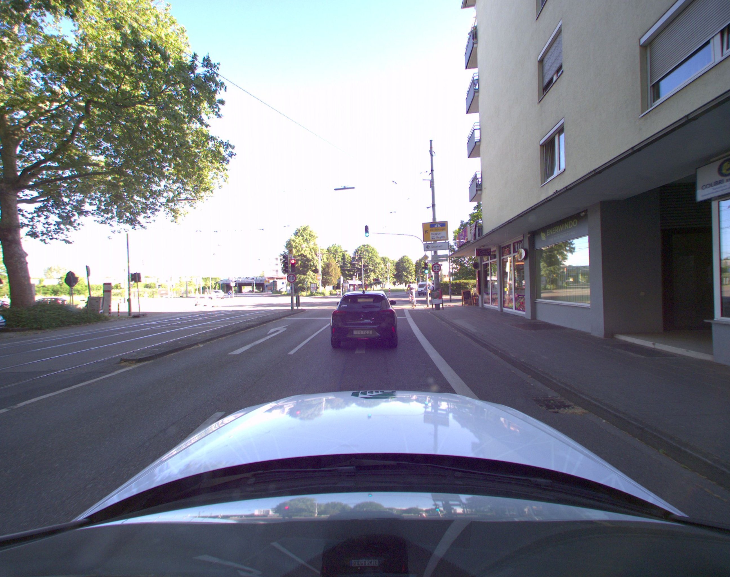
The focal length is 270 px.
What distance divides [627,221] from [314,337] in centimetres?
852

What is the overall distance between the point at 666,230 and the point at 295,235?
197ft

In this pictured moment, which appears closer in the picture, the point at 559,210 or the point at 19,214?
the point at 559,210

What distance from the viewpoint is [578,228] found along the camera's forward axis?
738 centimetres

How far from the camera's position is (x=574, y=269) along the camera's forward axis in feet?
27.9

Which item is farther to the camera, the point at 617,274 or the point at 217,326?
the point at 217,326

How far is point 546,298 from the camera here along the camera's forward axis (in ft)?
32.4

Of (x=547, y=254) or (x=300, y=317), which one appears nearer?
(x=547, y=254)

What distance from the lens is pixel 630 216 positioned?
20.8 ft

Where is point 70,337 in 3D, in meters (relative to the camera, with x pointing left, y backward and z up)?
(10.30, -9.40, -1.73)

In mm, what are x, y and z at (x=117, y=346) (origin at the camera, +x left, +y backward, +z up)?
(7042, -7608, -1631)

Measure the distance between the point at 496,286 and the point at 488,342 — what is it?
7.76 m

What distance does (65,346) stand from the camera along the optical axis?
25.5ft

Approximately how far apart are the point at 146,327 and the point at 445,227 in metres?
15.9

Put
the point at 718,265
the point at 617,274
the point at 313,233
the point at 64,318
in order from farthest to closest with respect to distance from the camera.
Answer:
1. the point at 313,233
2. the point at 64,318
3. the point at 617,274
4. the point at 718,265

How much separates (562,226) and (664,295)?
2.83m

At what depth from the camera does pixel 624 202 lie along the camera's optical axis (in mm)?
6372

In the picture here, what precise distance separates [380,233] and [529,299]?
12.3 m

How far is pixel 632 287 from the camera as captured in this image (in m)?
6.34

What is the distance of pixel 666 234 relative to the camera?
6.47m

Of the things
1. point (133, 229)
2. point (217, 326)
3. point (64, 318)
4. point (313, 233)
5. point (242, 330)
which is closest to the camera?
point (242, 330)

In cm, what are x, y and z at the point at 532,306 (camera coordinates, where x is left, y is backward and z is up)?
(-589, -993, -70)

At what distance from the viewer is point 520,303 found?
1111 centimetres
